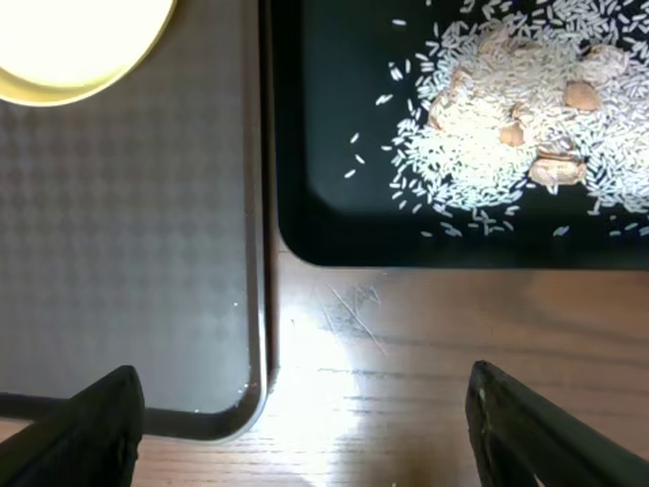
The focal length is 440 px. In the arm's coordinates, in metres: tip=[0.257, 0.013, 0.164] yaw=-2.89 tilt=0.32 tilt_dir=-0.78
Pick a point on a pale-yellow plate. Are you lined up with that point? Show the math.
Pale-yellow plate: pixel (43, 52)
Spot straight below the gripper: (343, 266)
Offset right in the image: about -0.191 m
Offset up in the image: about 0.124 m
Image right, in the arm's axes = (cos(yaw), sin(yaw)) = (cos(-2.89), sin(-2.89)) = (-0.969, -0.249)
Image up, in the arm's axes = (-sin(yaw), cos(yaw)) = (0.249, -0.969)
Move = offset right * image right + offset up * image up = -0.191 * (-0.969, -0.249) + 0.124 * (0.249, -0.969) = (0.216, -0.073) m
Target = tip + move = (0.257, 0.013) + (0.216, -0.073) = (0.473, -0.060) m
Length of the move = sqrt(0.216^2 + (-0.073)^2) = 0.228 m
Lined up (within 0.02 m)? 0.228 >= 0.02, so no
